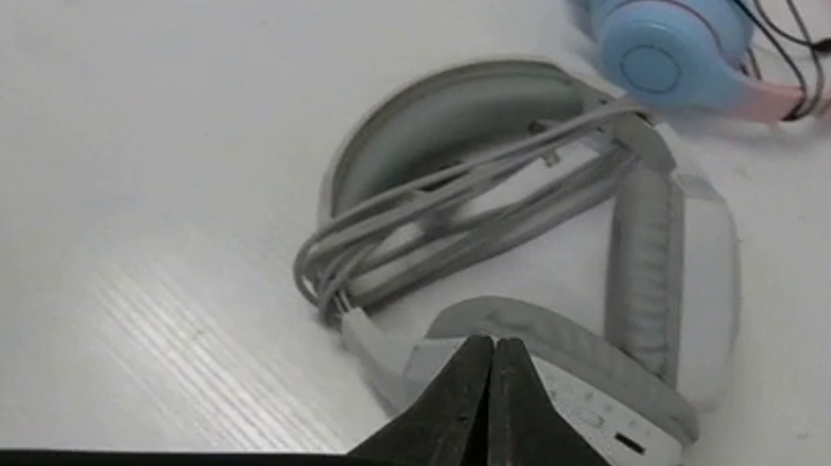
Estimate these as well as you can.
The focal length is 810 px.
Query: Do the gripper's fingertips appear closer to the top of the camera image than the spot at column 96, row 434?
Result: Yes.
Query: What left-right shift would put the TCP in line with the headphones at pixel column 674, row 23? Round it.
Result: Around 8 cm right.
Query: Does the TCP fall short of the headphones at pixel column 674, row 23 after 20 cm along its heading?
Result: Yes
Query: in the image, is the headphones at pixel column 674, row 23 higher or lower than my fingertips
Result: The headphones at pixel column 674, row 23 is higher in the image.
